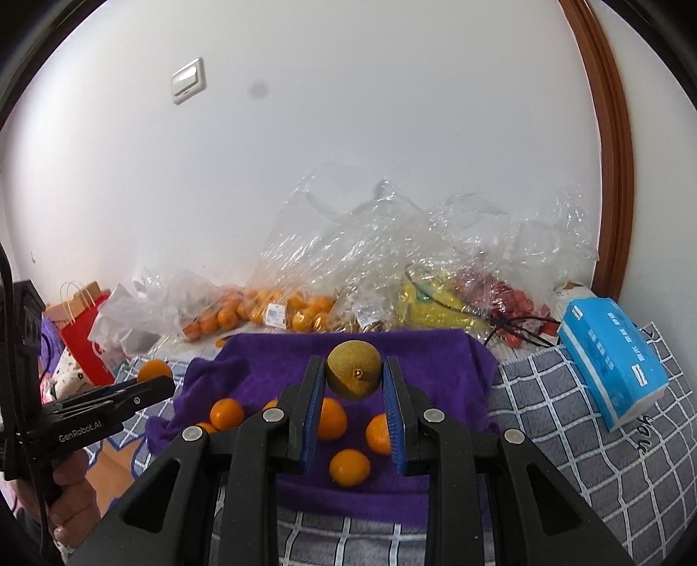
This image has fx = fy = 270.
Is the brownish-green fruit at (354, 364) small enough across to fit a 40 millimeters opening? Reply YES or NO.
YES.
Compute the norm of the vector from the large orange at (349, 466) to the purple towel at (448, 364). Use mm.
161 millimeters.
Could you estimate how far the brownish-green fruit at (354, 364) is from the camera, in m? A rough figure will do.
0.11 meters.
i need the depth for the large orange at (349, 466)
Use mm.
189 millimeters.
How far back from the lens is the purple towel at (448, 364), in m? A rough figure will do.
0.29 meters.
